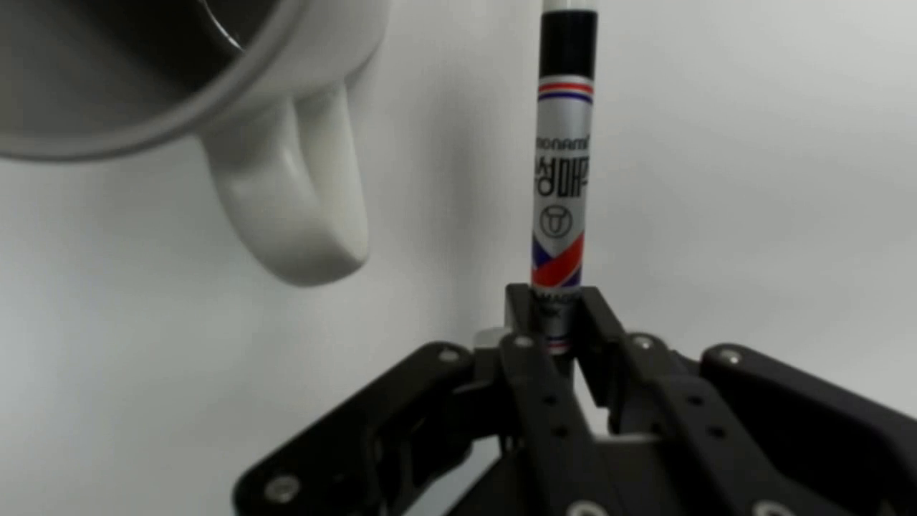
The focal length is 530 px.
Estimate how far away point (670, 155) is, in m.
0.201
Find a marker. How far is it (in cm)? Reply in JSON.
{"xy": [555, 287], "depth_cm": 15.3}
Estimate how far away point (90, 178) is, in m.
0.198
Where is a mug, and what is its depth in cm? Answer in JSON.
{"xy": [129, 74], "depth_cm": 12.4}
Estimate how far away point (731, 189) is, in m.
0.206
